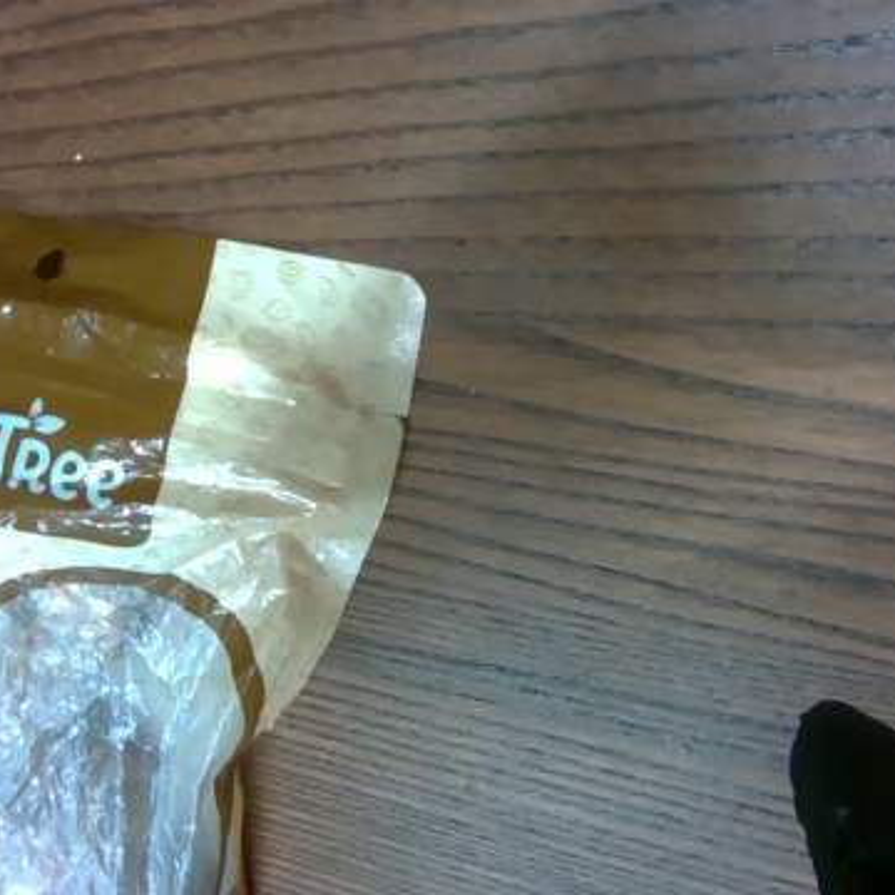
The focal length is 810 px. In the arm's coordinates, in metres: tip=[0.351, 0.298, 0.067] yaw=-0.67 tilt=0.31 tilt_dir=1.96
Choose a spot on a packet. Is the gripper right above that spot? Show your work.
Packet: at (80, 408)
Going straight down, the gripper lands at: (508, 522)
Error right in the picture: about -0.084 m
Error up in the picture: about 0.023 m
Picture right, in the arm's axes = (cos(yaw), sin(yaw)) = (cos(-0.67), sin(-0.67)) = (0.784, -0.621)
Picture up, in the arm's axes = (-sin(yaw), cos(yaw)) = (0.621, 0.784)
Move = error right * picture right + error up * picture up = -0.084 * (0.784, -0.621) + 0.023 * (0.621, 0.784) = (-0.052, 0.070) m
Goal = tip + move = (0.351, 0.298) + (-0.052, 0.070) = (0.299, 0.368) m
Length of the move = sqrt((-0.052)^2 + 0.070^2) = 0.087 m
Lined up (within 0.02 m)? 0.087 >= 0.02, so no
